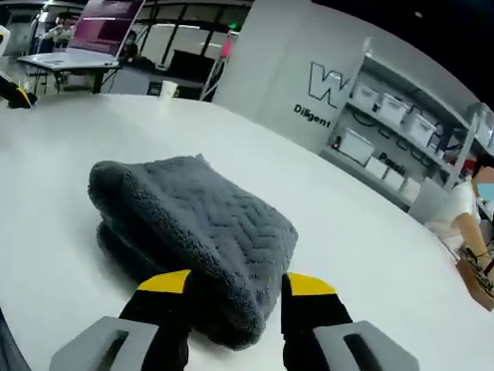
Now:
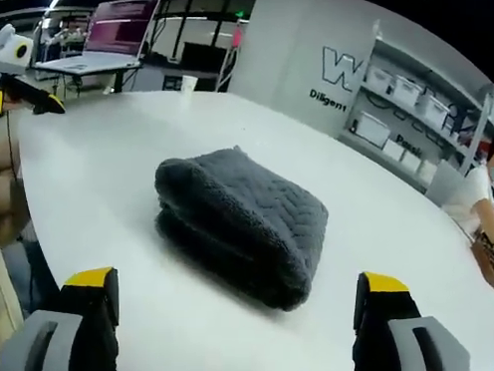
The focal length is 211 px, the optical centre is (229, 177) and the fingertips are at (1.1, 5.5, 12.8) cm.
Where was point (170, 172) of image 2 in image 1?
[101, 176]
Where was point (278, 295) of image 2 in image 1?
[222, 332]
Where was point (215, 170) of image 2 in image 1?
[166, 178]
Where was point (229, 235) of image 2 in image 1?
[164, 258]
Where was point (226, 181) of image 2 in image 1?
[176, 191]
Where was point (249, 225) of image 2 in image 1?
[182, 248]
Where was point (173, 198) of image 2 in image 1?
[106, 207]
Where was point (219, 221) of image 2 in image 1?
[152, 239]
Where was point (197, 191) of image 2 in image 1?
[128, 201]
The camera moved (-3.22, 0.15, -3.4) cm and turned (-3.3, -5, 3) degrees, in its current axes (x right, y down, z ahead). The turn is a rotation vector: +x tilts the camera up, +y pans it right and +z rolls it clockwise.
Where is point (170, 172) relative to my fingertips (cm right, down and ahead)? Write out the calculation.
In image 1: (101, 176)
Lens distortion: too large to triangulate
Depth ≈ 18.3 cm
Right of the camera ≈ -5.4 cm
Down from the camera ≈ -0.5 cm
Offset = (right, down, depth) - fingertips = (-5.4, -0.5, 18.3) - (1.1, 5.5, 12.8) = (-6.5, -6.0, 5.5) cm
Between the fingers? no
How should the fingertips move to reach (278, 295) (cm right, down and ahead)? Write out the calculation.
In image 1: (222, 332)
Lens distortion: too large to triangulate
Depth ≈ 16.8 cm
Right of the camera ≈ 4.4 cm
Down from the camera ≈ 10.8 cm
Offset = (right, down, depth) - fingertips = (4.4, 10.8, 16.8) - (1.1, 5.5, 12.8) = (3.3, 5.3, 4.0) cm
Between the fingers? no
